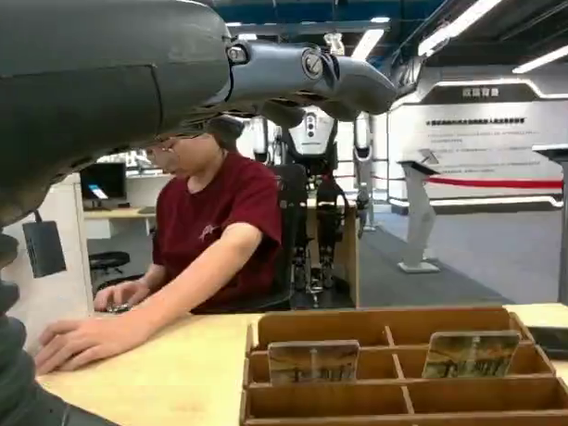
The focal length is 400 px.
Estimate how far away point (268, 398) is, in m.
0.240
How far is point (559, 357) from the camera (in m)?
0.460
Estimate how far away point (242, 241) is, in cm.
70.1
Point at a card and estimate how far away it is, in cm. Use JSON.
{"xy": [468, 354], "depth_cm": 23.2}
